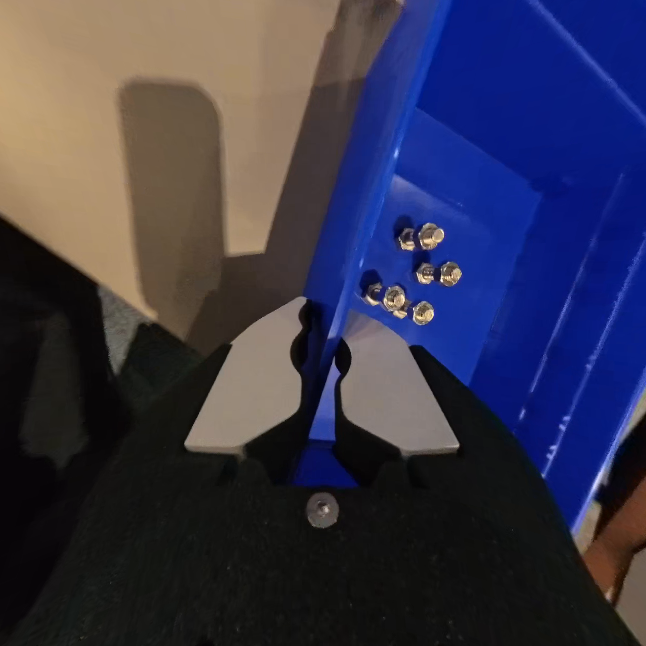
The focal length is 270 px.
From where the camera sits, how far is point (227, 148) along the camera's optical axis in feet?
0.53

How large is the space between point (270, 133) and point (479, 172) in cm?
15.8

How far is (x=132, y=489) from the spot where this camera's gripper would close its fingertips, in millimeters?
106

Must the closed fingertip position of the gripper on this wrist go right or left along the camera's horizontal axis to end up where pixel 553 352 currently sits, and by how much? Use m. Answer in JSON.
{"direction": "right", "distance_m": 0.176}

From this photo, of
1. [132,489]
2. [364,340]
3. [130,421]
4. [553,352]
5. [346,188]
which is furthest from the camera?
[130,421]

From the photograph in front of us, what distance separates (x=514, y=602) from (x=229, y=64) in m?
0.23

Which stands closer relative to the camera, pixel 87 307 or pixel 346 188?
pixel 346 188

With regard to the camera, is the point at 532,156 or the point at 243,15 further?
the point at 532,156

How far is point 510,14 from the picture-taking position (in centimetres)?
12.0

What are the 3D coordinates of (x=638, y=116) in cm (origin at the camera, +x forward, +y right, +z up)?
(14.7, 17.1, 11.2)

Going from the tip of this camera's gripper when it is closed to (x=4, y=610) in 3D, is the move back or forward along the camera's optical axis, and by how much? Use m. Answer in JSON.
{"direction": "forward", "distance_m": 0.041}

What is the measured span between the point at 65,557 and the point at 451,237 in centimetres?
24.9

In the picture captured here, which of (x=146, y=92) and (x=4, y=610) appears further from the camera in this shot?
(x=4, y=610)

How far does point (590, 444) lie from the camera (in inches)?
6.96

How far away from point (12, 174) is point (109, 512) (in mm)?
178

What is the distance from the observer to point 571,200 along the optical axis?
0.21 metres

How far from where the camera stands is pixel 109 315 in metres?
0.18

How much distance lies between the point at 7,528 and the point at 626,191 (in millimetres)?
485

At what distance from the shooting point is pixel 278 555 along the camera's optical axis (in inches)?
1.69

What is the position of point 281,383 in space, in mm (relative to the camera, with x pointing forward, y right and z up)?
(79, -12, -18)

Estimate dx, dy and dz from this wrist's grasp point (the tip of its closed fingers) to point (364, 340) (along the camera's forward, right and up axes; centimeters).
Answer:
(-4.7, 1.5, -1.6)

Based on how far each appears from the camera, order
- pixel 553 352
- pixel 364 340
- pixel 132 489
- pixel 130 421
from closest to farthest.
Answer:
pixel 132 489 → pixel 364 340 → pixel 553 352 → pixel 130 421

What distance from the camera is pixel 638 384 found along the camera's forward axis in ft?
0.55

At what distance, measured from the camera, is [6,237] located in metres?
0.14

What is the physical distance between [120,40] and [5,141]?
0.246 feet

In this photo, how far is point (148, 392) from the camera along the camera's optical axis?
21.2 centimetres

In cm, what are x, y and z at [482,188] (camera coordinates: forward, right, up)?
(21.3, 12.6, 10.6)
